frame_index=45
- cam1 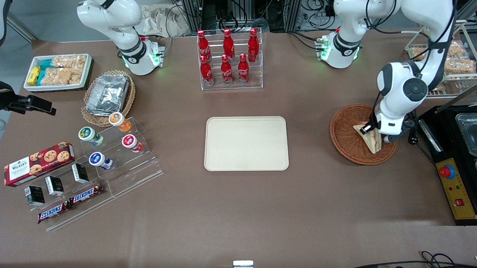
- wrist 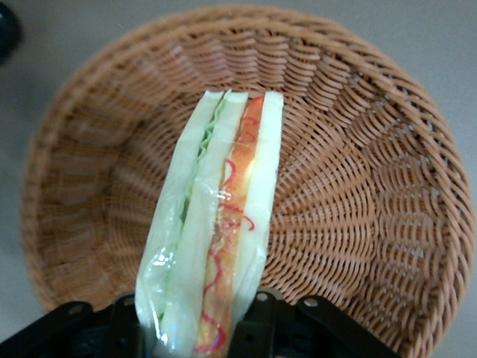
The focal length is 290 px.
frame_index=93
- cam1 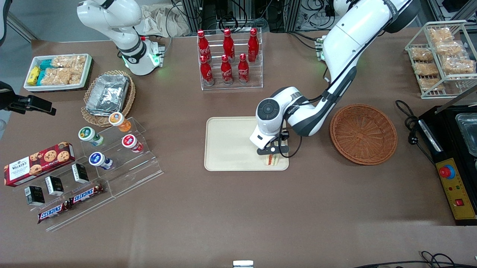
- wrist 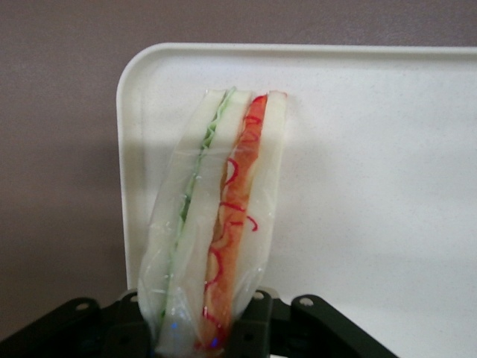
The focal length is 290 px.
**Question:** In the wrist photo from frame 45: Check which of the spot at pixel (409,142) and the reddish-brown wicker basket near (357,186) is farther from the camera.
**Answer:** the reddish-brown wicker basket near (357,186)

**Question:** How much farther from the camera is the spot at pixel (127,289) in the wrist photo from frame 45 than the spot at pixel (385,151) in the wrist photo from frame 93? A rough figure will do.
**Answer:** 70 mm

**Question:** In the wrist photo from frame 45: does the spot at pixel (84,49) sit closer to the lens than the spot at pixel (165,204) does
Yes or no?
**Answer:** no

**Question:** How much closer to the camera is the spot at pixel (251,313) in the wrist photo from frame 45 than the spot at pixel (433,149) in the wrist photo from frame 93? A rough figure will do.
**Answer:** 67 mm

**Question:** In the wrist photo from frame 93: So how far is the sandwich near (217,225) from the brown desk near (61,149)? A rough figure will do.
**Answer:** approximately 155 mm

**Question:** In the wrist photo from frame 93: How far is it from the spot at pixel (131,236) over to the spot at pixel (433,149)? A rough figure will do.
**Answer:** approximately 201 mm

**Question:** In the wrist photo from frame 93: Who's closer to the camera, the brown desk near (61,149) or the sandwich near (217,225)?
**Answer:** the sandwich

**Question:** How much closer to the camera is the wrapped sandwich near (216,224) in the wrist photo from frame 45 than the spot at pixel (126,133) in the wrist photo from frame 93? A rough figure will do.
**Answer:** 74 mm

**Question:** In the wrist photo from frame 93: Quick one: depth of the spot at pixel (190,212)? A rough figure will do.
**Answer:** approximately 115 mm

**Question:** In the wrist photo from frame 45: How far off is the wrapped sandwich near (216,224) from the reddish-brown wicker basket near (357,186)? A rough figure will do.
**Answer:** approximately 137 mm

